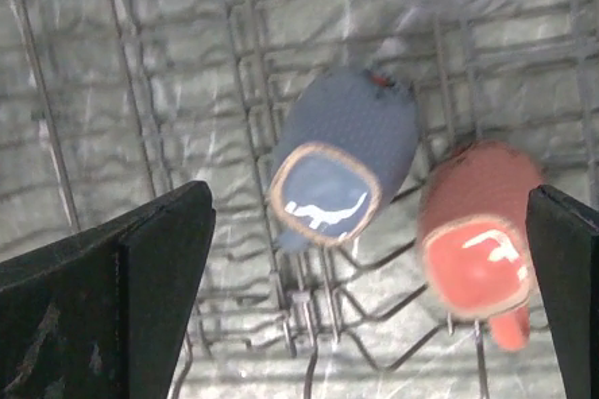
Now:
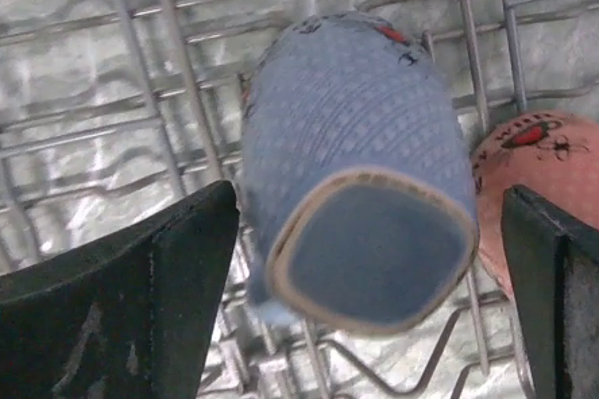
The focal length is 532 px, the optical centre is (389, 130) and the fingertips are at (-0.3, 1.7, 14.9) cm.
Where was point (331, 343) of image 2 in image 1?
[343, 291]
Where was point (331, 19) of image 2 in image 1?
[350, 69]
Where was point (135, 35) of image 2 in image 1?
[239, 72]
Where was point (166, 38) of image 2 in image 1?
[256, 75]
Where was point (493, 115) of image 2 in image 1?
[459, 140]
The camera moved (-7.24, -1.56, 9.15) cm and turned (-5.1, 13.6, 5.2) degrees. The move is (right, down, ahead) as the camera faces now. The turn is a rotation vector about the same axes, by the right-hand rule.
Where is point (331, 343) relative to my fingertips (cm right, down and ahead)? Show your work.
Same point in image 1: (343, 291)
Lens distortion: small
Without the rotation = (343, 291) rotated by (5.1, -13.6, -5.2) degrees = (227, 256)
Shift in x = 227 - 331 = -104 px
Pixels from centre = 227 - 389 = -162 px
Depth = (focal length * move right - pixels from centre * move ahead) / shift = (532 * (-7.24) - (-162) * 9.15) / (-104) = (-3851.68 - (-1482.3)) / (-104) = -2369.38 / (-104) = 22.8 cm
Right of the camera = (x - centre x) * depth / focal length = (331 - 389) * 22.8 / 532 = -2.5 cm
Down from the camera = (y - centre y) * depth / focal length = (343 - 130) * 22.8 / 532 = 9.1 cm
Offset = (right, down, depth) - fingertips = (-2.5, 9.1, 22.8) - (-0.3, 1.7, 14.9) = (-2.2, 7.4, 7.9) cm
If I closed now, would that point be between the fingertips? no
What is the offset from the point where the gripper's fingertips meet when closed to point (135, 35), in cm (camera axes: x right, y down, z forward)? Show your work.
Same point in image 1: (239, 72)
Lens distortion: small
Without the rotation = (239, 72) rotated by (5.1, -13.6, -5.2) degrees = (79, 36)
Shift in x = 79 - 135 = -56 px
Pixels from centre = 79 - 389 = -310 px
Depth = (focal length * move right - pixels from centre * move ahead) / shift = (532 * (-7.24) - (-310) * 9.15) / (-56) = (-3851.68 - (-2836.5)) / (-56) = -1015.18 / (-56) = 18.1 cm
Right of the camera = (x - centre x) * depth / focal length = (135 - 389) * 18.1 / 532 = -8.6 cm
Down from the camera = (y - centre y) * depth / focal length = (35 - 130) * 18.1 / 532 = -3.2 cm
Offset = (right, down, depth) - fingertips = (-8.6, -3.2, 18.1) - (-0.3, 1.7, 14.9) = (-8.3, -4.9, 3.2) cm
If I closed now, would that point be between the fingertips? no
